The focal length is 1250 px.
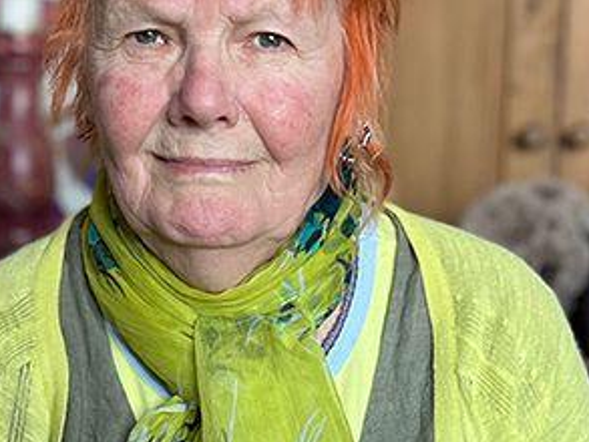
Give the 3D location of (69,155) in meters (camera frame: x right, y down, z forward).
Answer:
(-0.44, -0.13, 2.40)

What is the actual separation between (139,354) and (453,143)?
4.90 ft

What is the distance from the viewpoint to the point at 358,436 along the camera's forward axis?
0.89 meters

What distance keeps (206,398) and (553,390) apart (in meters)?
0.25

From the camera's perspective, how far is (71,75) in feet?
2.90

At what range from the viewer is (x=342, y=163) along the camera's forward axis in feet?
2.94

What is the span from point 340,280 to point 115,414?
19 cm

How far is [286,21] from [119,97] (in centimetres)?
12

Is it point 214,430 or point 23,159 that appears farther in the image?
point 23,159

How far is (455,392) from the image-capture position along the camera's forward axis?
0.88 meters

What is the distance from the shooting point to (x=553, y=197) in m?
1.58

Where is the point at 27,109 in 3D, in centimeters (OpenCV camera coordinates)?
(-47, -20, 218)

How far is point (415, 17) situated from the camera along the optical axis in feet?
7.66

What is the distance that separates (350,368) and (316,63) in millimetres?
223

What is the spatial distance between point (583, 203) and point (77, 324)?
85 centimetres

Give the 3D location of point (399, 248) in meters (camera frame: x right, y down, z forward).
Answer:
(0.08, 0.02, 0.94)

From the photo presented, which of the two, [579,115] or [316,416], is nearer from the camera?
[316,416]

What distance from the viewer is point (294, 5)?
81cm

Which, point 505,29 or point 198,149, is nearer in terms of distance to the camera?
point 198,149

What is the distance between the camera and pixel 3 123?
7.18ft

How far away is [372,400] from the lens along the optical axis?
2.95 ft
